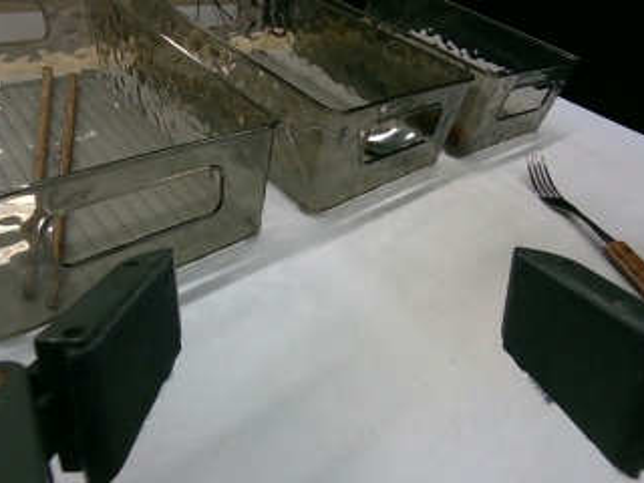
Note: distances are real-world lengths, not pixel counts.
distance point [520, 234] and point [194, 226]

Just about 235 mm.

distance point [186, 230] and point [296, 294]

Just about 69 mm.

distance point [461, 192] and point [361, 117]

Just about 135 mm.

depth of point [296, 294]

That's 242 mm.

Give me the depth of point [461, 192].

354 mm from the camera.

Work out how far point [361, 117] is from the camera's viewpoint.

Estimated at 258 mm.

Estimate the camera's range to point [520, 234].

I'd estimate 326 mm.

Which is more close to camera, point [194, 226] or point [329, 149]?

The closer one is point [194, 226].

